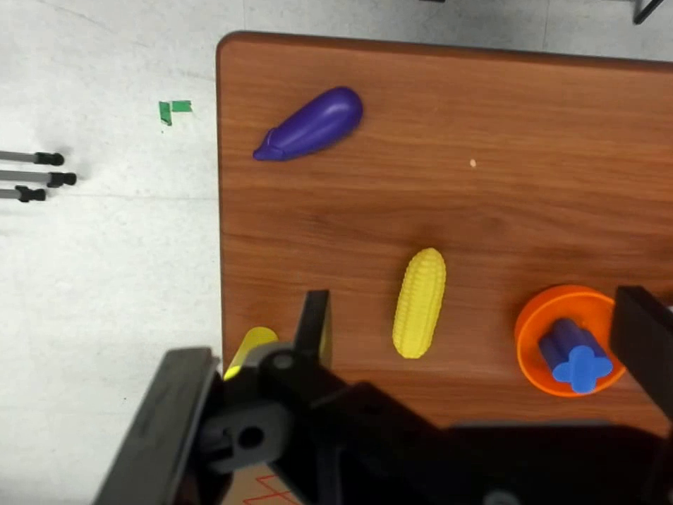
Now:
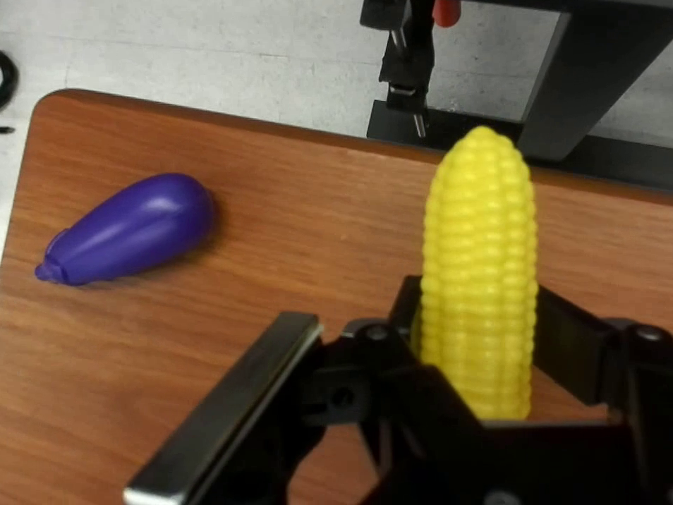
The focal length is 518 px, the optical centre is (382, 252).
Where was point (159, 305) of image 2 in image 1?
[331, 163]
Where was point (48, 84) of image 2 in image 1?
out of view
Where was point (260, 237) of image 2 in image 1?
[386, 115]
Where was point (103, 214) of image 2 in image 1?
[303, 117]
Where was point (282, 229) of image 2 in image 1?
[399, 109]
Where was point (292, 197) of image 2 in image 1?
[402, 90]
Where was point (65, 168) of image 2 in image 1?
[253, 88]
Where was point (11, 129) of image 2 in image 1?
out of view
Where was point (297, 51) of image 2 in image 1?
out of view
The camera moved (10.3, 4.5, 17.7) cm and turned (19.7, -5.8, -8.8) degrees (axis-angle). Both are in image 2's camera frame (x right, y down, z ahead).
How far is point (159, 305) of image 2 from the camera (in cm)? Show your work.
In image 1: (331, 163)
Lens distortion: small
Corrected for the turn = (331, 163) rotated by (-19.7, 5.8, 8.8) degrees = (384, 340)
Shift in x = 384 - 159 = 225 px
Pixels from centre = 384 - 382 = 2 px
Depth = (focal length * move right - pixels from centre * move ahead) / shift = (518 * 10.3 - 2 * 17.7) / 225 = (5335.4 - 35.4) / 225 = 5300 / 225 = 23.6 cm
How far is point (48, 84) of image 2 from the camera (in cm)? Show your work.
In image 1: out of view, so can't triangulate
Depth by eye: about 115.5 cm
